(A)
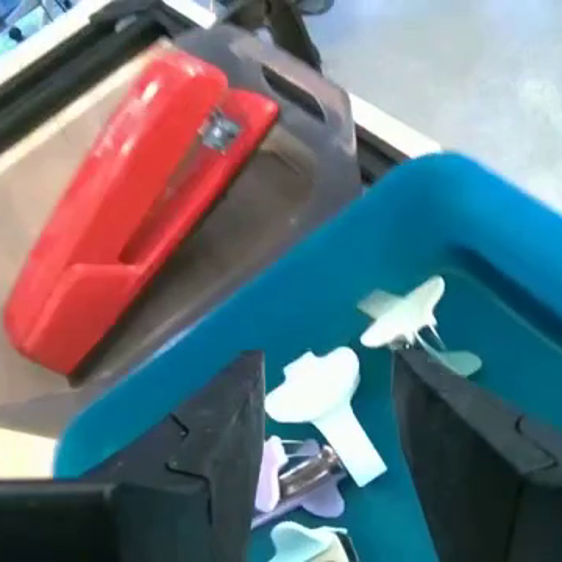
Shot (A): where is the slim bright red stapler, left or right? left
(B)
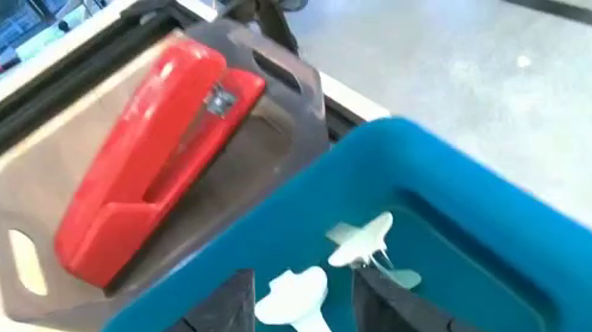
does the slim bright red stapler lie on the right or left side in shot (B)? left
